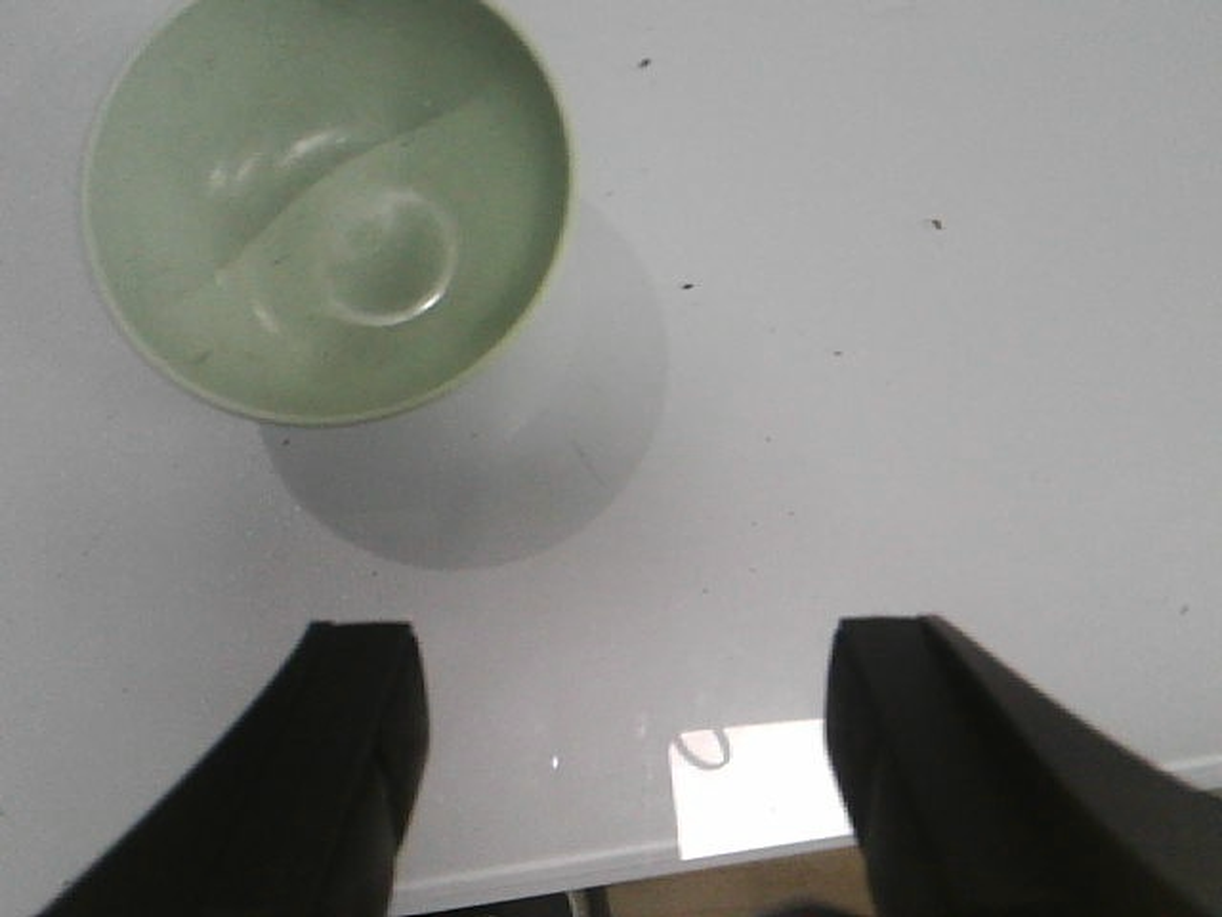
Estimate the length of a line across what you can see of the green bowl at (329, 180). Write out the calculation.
Real size ≈ 13.2 cm
Opposite edges: (84, 213), (566, 213)
Size in the image = 566 − 84 = 482 px
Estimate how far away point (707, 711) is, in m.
0.297
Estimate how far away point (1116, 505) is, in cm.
31.0
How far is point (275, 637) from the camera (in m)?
0.298
